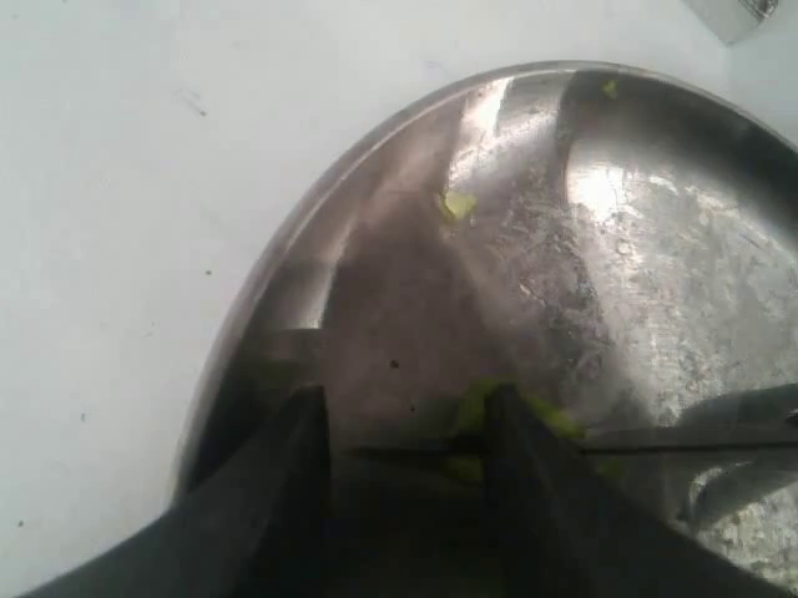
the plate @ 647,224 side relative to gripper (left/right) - right
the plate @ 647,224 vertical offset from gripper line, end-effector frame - 3cm up
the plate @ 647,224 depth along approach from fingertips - 5cm
